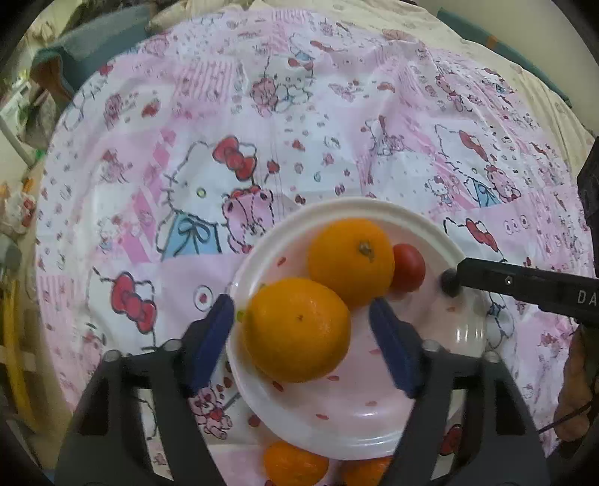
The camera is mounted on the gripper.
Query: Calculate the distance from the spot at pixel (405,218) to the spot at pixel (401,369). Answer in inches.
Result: Approximately 5.6 in.
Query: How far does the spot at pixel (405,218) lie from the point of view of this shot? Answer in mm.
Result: That's 183 mm.
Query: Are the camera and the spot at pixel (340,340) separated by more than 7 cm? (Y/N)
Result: Y
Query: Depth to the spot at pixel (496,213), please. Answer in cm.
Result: That's 20.1 cm.
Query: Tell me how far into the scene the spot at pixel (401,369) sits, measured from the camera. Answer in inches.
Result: Approximately 2.7 in.
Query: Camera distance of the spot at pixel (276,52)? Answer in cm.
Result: The camera is 27.3 cm from the spot at pixel (276,52).
